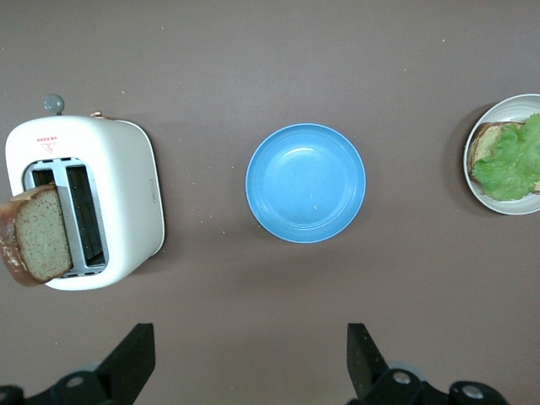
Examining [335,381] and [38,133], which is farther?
[335,381]

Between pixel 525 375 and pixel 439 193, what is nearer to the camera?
pixel 439 193

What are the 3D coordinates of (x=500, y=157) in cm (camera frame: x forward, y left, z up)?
(52.5, -36.9, 7.9)

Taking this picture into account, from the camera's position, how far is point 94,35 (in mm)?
516

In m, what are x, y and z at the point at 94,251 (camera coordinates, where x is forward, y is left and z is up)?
(0.426, 0.234, -0.060)

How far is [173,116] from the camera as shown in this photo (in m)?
0.540

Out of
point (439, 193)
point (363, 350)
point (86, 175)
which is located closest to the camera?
point (363, 350)

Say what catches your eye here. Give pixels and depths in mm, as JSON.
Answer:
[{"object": "bread slice", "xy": [37, 234], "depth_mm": 364}]

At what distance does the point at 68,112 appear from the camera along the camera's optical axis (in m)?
0.536

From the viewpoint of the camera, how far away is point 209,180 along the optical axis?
1.836ft

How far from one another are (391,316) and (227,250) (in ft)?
1.079

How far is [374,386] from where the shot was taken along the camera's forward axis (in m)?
0.102

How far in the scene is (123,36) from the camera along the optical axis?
517 millimetres

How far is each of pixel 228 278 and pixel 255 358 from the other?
16.8 centimetres

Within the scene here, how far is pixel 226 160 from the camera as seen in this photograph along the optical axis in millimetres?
554

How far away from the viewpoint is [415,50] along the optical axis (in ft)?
1.736

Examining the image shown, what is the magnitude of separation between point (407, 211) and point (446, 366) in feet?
1.057

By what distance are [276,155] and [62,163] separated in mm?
304
